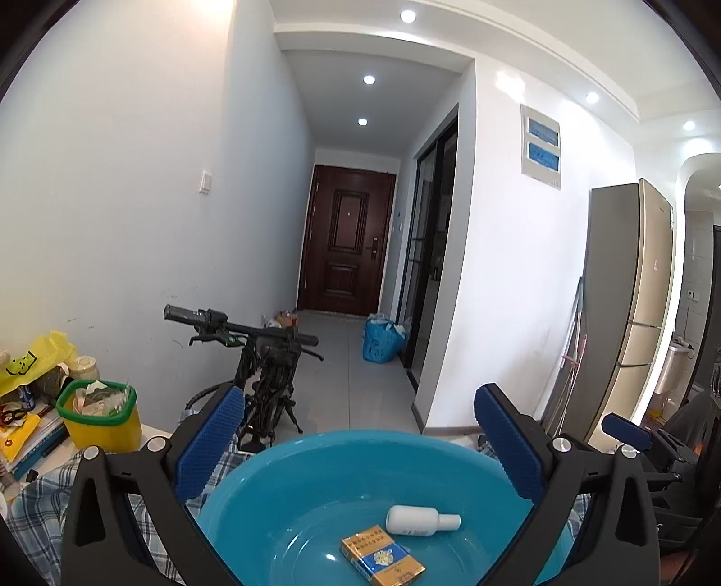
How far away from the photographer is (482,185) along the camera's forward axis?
128.1 centimetres

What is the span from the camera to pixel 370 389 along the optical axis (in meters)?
2.11

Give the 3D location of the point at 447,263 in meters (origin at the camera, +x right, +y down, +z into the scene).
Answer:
(0.517, -0.248, 1.583)

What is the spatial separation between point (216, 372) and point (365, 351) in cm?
157.7

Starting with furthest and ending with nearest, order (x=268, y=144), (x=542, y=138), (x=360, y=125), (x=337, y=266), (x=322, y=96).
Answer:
(x=337, y=266) > (x=360, y=125) > (x=322, y=96) > (x=268, y=144) > (x=542, y=138)

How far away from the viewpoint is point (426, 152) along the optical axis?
98.29 inches

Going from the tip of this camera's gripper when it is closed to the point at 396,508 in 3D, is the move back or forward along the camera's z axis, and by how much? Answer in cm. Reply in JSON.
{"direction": "forward", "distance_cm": 13.3}

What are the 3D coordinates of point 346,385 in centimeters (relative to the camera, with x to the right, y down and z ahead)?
(-10.7, 64.1, 215.3)

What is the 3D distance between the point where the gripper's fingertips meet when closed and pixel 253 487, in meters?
0.20

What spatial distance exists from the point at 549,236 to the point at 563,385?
989 mm

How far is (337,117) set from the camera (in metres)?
2.53

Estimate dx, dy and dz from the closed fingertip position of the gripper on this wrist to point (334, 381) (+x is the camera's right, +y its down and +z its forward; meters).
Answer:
(-0.207, 0.582, 2.051)

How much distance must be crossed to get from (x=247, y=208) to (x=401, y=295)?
206.3cm

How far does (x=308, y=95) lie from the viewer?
202.5cm

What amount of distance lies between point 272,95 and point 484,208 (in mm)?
1547

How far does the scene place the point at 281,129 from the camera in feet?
5.97

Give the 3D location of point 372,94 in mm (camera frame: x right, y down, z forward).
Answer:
(108, -1858, 1941)

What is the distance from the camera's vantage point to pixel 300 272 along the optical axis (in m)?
4.01

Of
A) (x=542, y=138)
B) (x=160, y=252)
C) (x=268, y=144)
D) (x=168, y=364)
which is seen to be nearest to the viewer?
(x=160, y=252)

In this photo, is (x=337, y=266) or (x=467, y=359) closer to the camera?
(x=467, y=359)

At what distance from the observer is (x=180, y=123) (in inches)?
26.36

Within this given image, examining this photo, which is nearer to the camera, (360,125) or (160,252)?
(160,252)

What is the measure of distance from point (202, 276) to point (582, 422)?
7.513 ft

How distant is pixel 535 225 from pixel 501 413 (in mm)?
1650

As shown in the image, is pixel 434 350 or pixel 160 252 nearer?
pixel 160 252

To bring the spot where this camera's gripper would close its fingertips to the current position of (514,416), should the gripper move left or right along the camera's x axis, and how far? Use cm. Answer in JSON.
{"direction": "right", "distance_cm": 5.5}

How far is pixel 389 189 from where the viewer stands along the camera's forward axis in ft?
12.49
